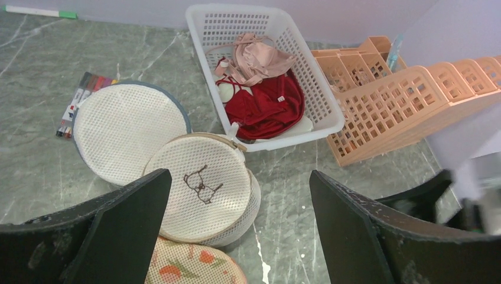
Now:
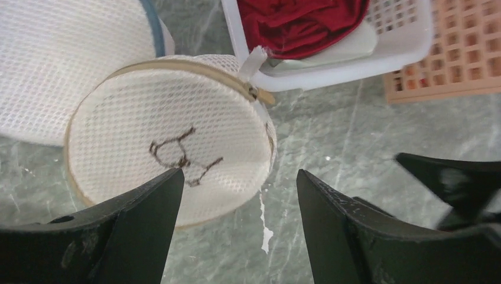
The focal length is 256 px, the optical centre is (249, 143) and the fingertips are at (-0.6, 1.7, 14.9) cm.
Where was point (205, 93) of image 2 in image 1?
[211, 146]
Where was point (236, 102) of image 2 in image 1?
[226, 149]
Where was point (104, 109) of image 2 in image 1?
[163, 158]
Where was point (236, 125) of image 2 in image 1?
[228, 162]
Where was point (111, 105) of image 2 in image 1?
[166, 155]
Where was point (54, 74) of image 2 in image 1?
[137, 149]
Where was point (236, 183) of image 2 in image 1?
[232, 201]
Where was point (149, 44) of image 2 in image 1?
[184, 129]
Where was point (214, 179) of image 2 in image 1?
[219, 199]
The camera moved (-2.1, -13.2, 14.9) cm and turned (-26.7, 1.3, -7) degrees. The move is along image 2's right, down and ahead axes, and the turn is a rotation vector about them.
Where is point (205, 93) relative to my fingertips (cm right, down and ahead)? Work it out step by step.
In image 1: (211, 146)
Lens distortion: small
Without the rotation = (211, 146) rotated by (26.7, -1.3, 7) degrees = (208, 12)
Disparity in y = 12 - 93 = -81 px
Pixels from centre = 12 - 143 = -131 px
Depth = (focal length * move down - pixels from centre * move ahead) / disparity = (256 * (-13.2) - (-131) * 14.9) / (-81) = (-3379.2 - (-1951.9)) / (-81) = -1427.3 / (-81) = 17.6 cm
Right of the camera = (x - centre x) * depth / focal length = (205 - 249) * 17.6 / 256 = -3.0 cm
Down from the camera = (y - centre y) * depth / focal length = (93 - 143) * 17.6 / 256 = -3.4 cm
Offset = (right, down, depth) - fingertips = (-3.0, -3.4, 17.6) - (-0.6, 1.7, 14.9) = (-2.4, -5.1, 2.7) cm
Would the fingertips close on that exact spot? no
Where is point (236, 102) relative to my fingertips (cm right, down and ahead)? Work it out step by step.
In image 1: (226, 149)
Lens distortion: small
Without the rotation = (226, 149) rotated by (26.7, -1.3, 7) degrees = (225, 18)
Disparity in y = 18 - 102 = -84 px
Pixels from centre = 18 - 143 = -125 px
Depth = (focal length * move down - pixels from centre * move ahead) / disparity = (256 * (-13.2) - (-125) * 14.9) / (-84) = (-3379.2 - (-1862.5)) / (-84) = -1516.7 / (-84) = 18.1 cm
Right of the camera = (x - centre x) * depth / focal length = (236 - 249) * 18.1 / 256 = -0.9 cm
Down from the camera = (y - centre y) * depth / focal length = (102 - 143) * 18.1 / 256 = -2.9 cm
Offset = (right, down, depth) - fingertips = (-0.9, -2.9, 18.1) - (-0.6, 1.7, 14.9) = (-0.3, -4.6, 3.2) cm
Would the fingertips close on that exact spot? no
